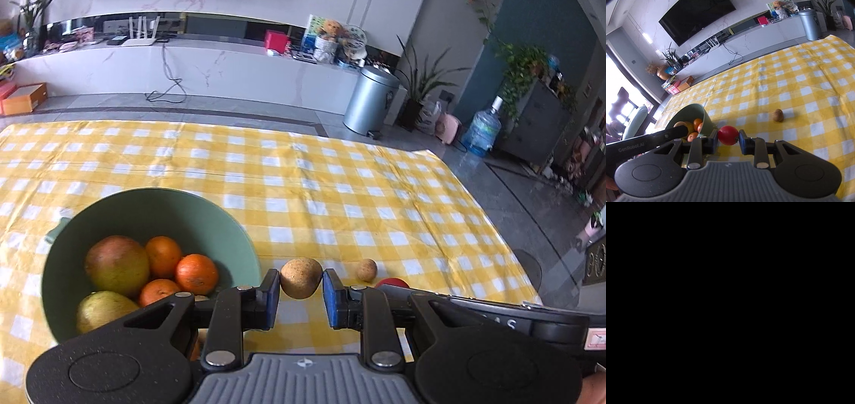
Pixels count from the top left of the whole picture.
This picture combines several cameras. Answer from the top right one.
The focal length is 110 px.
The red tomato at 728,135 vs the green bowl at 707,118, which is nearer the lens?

the red tomato

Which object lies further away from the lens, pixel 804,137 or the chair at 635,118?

the chair at 635,118

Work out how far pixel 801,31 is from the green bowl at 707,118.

1.712 m

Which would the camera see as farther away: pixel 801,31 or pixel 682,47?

pixel 682,47

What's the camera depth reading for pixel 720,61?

1.792 m

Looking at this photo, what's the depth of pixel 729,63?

1.730 m

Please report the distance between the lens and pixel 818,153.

0.154 m

